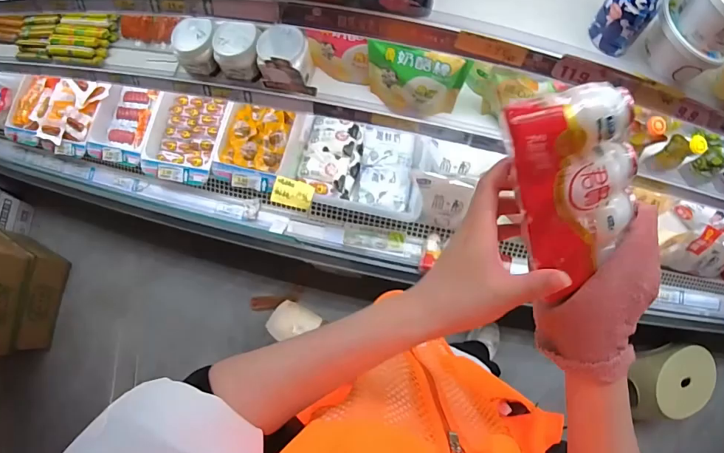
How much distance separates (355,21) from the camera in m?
0.526

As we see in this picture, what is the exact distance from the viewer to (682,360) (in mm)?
1048

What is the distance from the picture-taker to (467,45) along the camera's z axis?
1.708 ft

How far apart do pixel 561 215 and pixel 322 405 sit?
22.9 cm

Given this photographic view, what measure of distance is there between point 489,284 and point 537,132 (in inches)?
4.05

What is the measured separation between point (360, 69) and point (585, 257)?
54.4 cm

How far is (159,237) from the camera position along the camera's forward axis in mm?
1242

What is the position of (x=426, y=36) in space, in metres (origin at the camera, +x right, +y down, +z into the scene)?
(0.076, -0.236, 0.528)

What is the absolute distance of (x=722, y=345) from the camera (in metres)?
1.215

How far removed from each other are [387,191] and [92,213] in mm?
866

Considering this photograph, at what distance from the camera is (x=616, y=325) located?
30.1 cm

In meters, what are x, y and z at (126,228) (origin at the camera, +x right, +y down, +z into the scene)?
(-0.697, 0.013, 1.211)

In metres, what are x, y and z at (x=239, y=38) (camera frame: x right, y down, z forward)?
(-0.216, -0.313, 0.707)

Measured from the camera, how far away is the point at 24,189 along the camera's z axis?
1109 millimetres

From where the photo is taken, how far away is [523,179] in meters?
0.286

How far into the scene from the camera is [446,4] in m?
0.521
